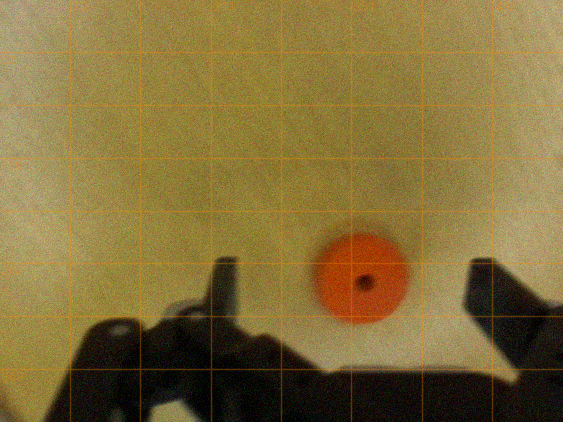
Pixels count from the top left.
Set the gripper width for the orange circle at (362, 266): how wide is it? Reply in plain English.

That'd be about 38 millimeters.

